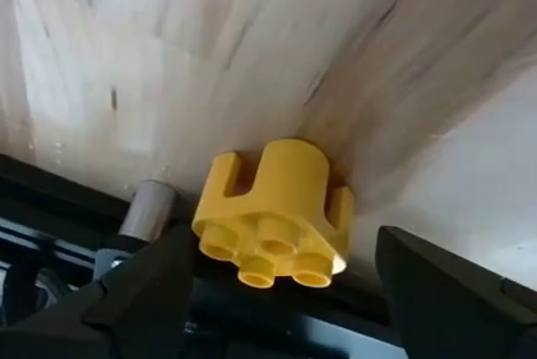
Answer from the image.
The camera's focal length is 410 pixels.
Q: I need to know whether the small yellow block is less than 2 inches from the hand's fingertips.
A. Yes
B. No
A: A
